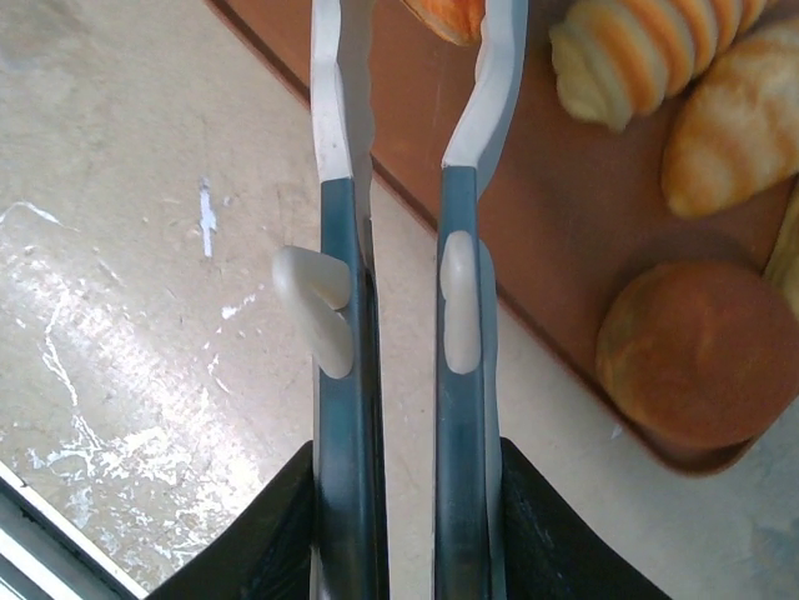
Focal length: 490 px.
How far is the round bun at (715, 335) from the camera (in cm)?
23.1
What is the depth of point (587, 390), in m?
0.253
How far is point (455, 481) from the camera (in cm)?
7.6
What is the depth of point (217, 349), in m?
0.240
